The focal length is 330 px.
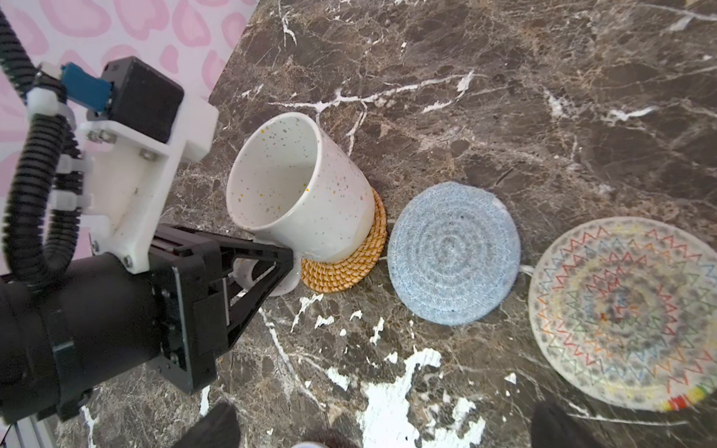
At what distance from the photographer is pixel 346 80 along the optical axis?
396 millimetres

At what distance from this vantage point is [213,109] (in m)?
0.19

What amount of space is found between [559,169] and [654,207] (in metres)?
0.06

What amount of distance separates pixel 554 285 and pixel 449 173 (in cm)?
11.9

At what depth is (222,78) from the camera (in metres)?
0.56

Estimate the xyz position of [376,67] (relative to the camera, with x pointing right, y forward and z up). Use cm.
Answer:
(2.2, 37.7, 16.4)

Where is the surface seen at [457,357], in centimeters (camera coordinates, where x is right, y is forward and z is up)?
(7.2, 23.2, -9.0)

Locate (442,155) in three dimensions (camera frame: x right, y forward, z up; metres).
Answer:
(0.075, 0.293, 0.057)

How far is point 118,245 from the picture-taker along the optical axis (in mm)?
171

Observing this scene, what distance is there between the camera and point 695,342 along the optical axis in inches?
6.47

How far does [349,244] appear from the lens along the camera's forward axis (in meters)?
0.28

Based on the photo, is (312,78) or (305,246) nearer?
(305,246)

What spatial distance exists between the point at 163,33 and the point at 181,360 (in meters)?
0.56

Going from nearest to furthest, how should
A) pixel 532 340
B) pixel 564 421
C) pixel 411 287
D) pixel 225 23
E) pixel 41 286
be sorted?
1. pixel 564 421
2. pixel 41 286
3. pixel 532 340
4. pixel 411 287
5. pixel 225 23

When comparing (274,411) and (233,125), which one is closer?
(274,411)

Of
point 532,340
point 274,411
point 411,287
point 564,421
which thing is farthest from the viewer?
point 274,411

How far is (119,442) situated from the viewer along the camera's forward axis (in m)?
0.40

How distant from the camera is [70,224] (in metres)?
0.16

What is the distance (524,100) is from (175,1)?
0.56 metres

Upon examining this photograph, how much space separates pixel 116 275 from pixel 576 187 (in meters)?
0.28

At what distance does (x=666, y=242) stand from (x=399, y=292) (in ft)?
0.57

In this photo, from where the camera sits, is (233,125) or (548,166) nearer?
(548,166)

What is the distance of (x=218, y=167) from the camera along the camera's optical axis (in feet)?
1.56
